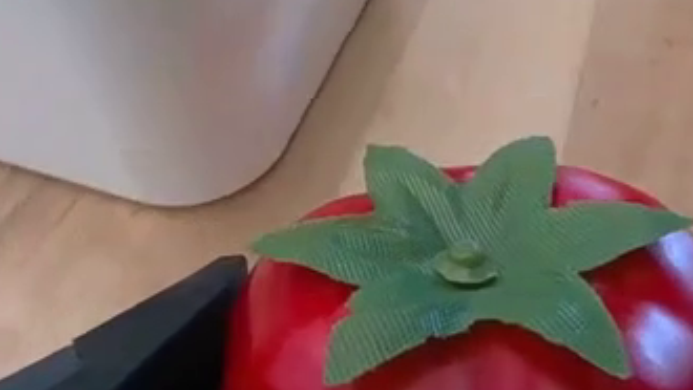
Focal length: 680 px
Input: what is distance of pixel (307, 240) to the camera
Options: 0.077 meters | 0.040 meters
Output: 0.077 meters
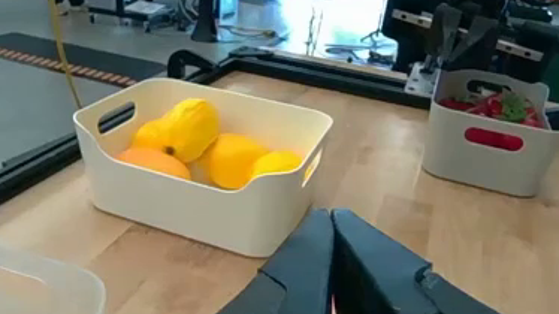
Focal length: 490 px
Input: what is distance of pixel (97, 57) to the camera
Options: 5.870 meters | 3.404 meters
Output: 3.404 meters
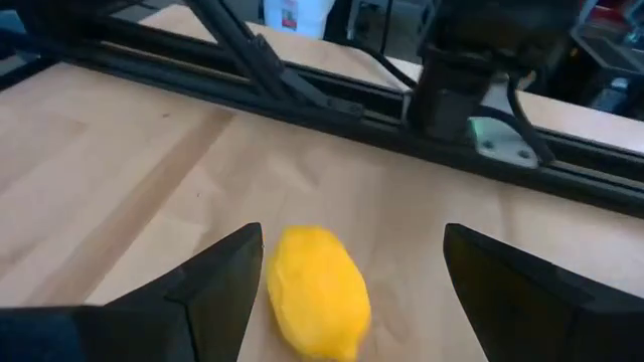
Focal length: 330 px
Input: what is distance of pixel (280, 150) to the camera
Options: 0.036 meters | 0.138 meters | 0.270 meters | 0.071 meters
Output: 0.270 meters
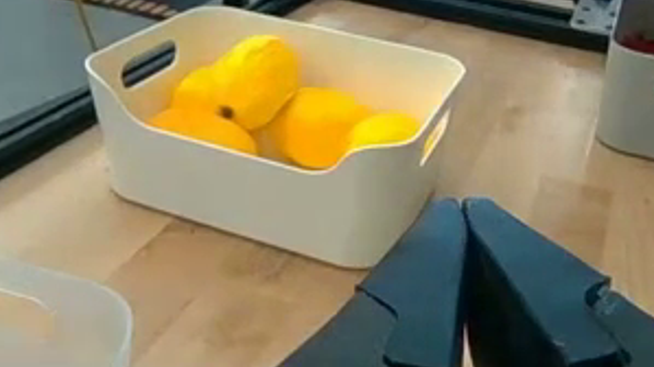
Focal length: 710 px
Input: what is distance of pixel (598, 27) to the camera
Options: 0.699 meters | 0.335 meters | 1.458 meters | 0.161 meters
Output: 0.699 meters
